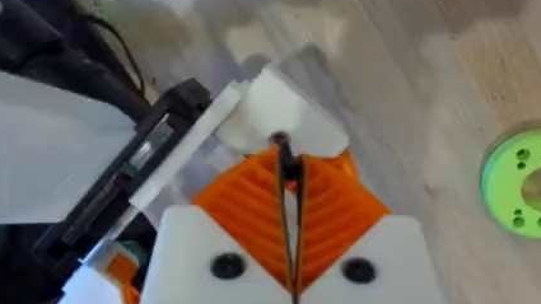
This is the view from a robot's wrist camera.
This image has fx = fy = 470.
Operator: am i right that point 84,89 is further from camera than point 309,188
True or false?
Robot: True
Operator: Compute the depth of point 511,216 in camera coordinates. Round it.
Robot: Approximately 14 in
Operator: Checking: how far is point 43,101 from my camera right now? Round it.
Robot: Approximately 7 in
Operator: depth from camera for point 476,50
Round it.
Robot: Approximately 14 in
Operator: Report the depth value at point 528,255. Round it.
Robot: Approximately 16 in
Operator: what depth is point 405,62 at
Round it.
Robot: Approximately 14 in
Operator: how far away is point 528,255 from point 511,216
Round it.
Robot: Approximately 2 in
